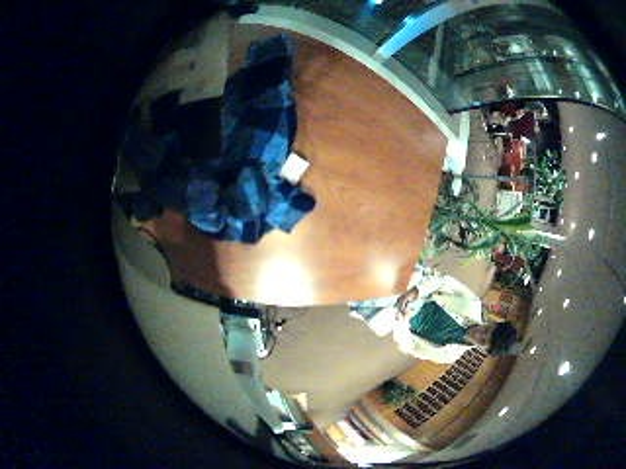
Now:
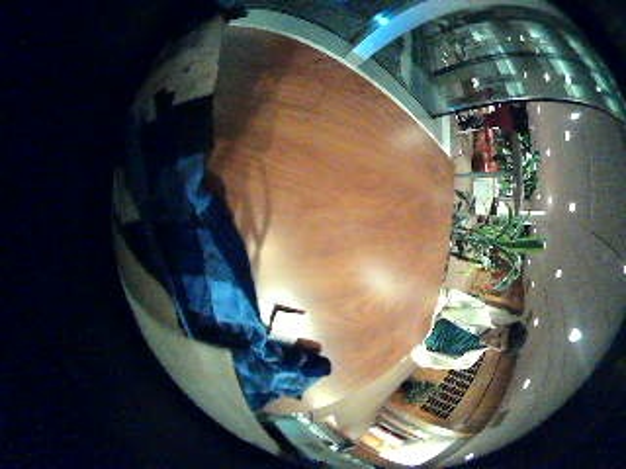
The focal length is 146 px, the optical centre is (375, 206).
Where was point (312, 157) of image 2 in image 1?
[334, 100]
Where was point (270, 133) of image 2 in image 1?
[318, 87]
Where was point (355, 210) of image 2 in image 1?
[351, 129]
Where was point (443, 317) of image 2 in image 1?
[432, 300]
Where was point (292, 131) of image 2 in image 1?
[327, 89]
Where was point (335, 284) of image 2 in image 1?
[330, 164]
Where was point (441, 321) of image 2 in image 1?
[430, 304]
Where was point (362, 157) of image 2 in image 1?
[360, 106]
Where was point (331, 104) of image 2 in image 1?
[347, 80]
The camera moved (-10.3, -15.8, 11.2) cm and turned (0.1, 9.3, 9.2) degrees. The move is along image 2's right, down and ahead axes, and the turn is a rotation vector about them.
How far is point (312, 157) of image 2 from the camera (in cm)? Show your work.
In image 1: (334, 100)
Lens distortion: too large to triangulate
Depth by eye ≈ 13.2 cm
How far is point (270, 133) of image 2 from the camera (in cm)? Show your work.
In image 1: (318, 87)
Lens distortion: too large to triangulate
Depth by eye ≈ 10.3 cm
